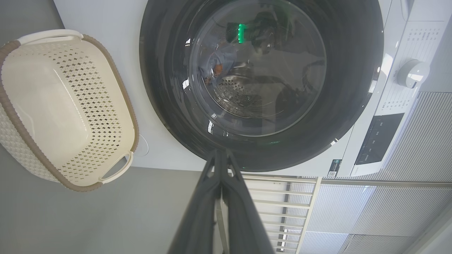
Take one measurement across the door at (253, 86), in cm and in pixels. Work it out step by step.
Real size ≈ 44.1 cm
Edge pixels: (144, 86), (369, 86)
Apparent size = 369 − 144 = 225 px
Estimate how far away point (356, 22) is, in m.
0.26
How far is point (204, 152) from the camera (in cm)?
43.0
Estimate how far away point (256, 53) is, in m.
0.37
